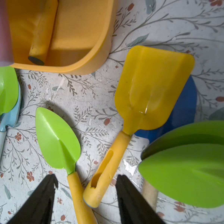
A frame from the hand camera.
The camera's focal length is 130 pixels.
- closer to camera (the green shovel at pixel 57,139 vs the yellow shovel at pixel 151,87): The yellow shovel
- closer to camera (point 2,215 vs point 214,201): Point 214,201
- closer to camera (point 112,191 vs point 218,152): Point 218,152
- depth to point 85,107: 19.6 cm
